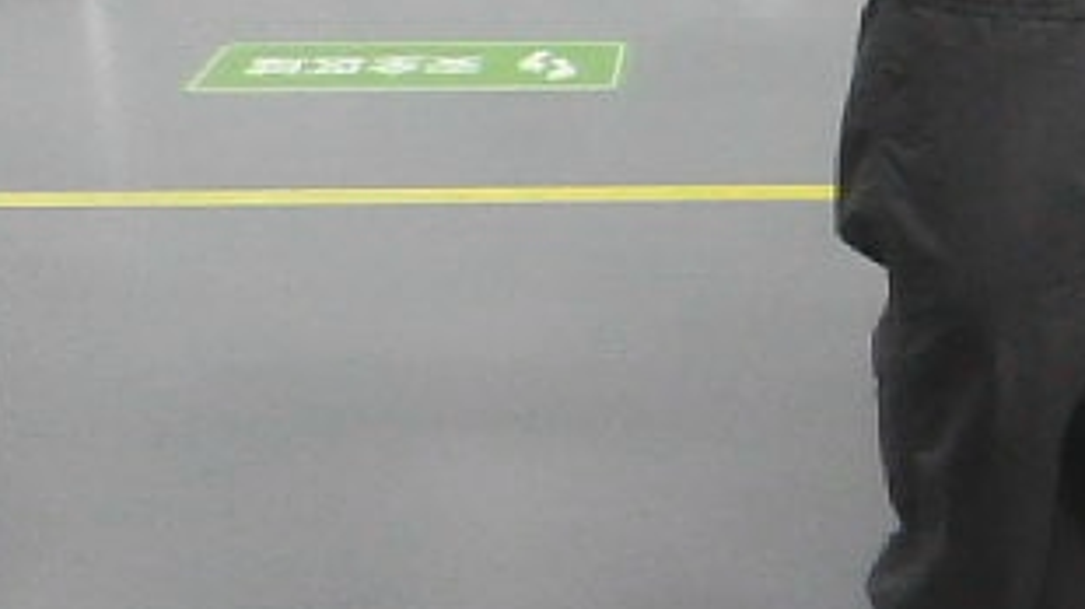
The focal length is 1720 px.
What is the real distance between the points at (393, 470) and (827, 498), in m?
0.467
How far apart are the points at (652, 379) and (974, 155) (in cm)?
104.3
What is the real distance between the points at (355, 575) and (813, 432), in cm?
53.1
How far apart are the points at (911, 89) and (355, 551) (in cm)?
87.9
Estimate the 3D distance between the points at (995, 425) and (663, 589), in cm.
63.2
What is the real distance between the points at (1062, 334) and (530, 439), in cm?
94.2
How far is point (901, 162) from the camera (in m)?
1.068
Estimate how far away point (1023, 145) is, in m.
1.019
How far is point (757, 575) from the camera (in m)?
1.677
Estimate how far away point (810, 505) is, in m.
1.762
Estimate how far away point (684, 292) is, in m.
2.214
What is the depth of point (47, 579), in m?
1.686
